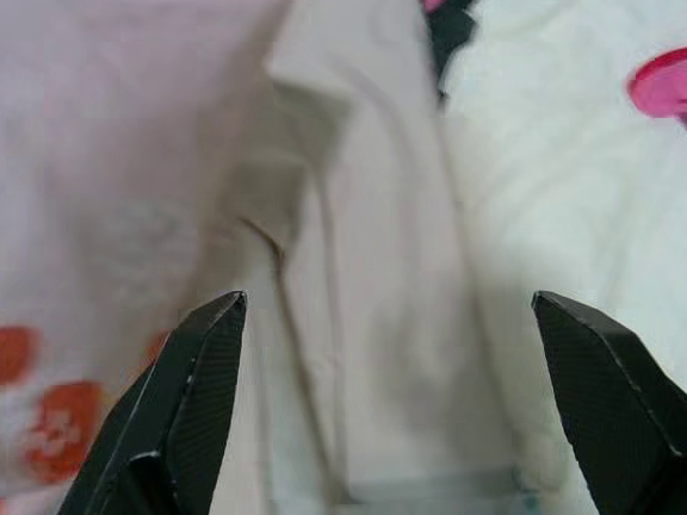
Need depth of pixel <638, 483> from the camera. Around 7 centimeters.
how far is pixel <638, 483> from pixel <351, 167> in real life Around 37 centimeters.
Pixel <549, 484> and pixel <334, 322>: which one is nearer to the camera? Pixel <549, 484>.
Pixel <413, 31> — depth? Around 43 centimeters.
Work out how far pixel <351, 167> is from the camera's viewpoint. Around 43 centimeters.
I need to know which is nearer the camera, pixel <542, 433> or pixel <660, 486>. Pixel <660, 486>.
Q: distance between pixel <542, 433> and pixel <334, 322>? Around 16 centimeters.
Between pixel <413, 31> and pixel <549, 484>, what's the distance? Around 37 centimeters.
